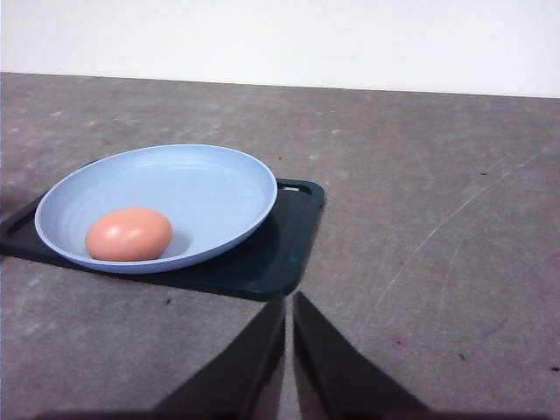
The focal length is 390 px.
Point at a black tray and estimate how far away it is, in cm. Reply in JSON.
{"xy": [263, 267], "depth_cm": 30.3}
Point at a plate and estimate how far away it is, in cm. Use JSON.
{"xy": [214, 192], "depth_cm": 38.6}
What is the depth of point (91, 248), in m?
0.278
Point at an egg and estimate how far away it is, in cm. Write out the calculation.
Location: (131, 234)
Edge pixels: (128, 207), (128, 261)
Apparent size = 261 − 207 = 54 px
True size ≈ 4.1 cm
Distance = focal length × true size ÷ apparent size = 390 × 4.1 ÷ 54 = 29.6 cm
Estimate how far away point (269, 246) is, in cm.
32.6
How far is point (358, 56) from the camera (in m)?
0.668
